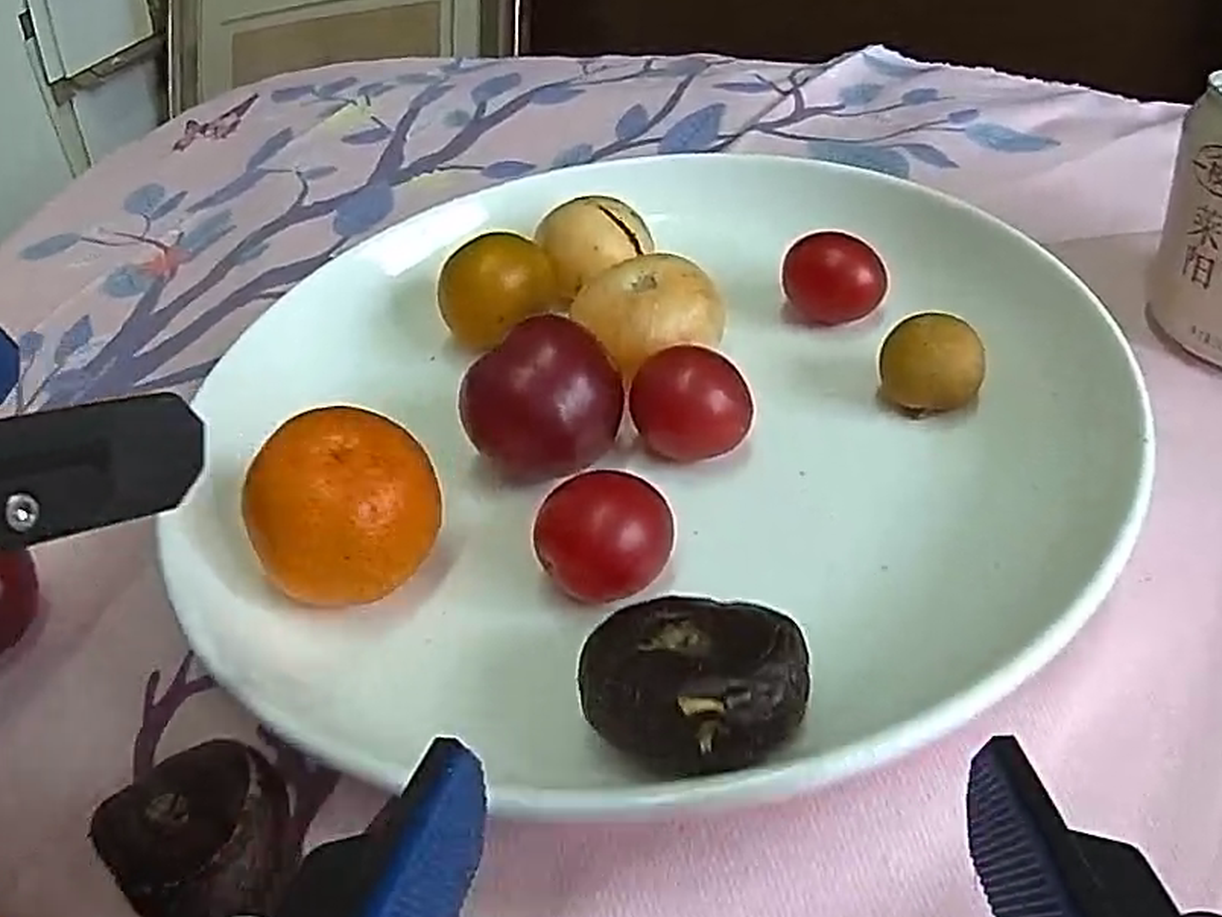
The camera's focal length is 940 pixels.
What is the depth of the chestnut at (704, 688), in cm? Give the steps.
Physical span: about 4.3 cm
Edge pixels: (578, 688), (810, 688)
Span in pixels = 810 - 578 = 232 px
Distance from the camera = focal length * physical span / span in pixels = 940 * 4.3 / 232 = 17.4 cm
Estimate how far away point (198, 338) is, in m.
0.319
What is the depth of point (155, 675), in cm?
20.3
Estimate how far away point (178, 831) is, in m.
0.154
